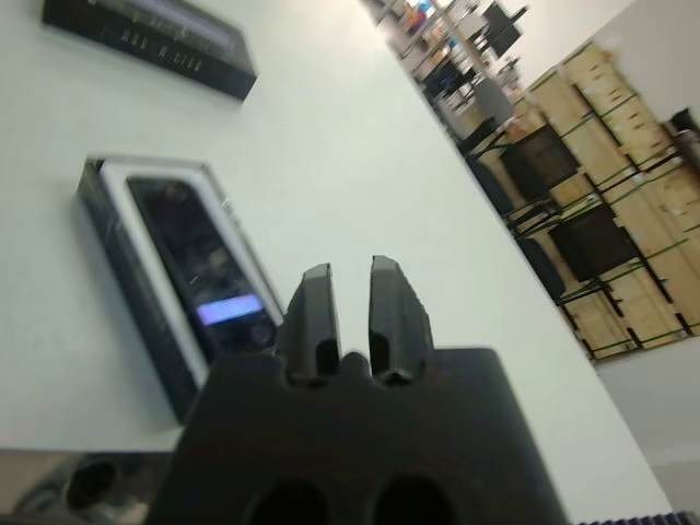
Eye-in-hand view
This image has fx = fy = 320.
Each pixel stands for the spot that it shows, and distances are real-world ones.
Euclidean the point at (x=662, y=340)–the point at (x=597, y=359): 1.4 feet
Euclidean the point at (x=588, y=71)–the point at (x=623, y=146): 2.3 feet
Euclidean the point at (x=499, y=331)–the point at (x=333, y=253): 0.7 feet
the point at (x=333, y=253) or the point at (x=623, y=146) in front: the point at (x=333, y=253)
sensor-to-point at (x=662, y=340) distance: 7.5 feet
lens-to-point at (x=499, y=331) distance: 1.1 feet
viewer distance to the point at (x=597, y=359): 8.3 feet
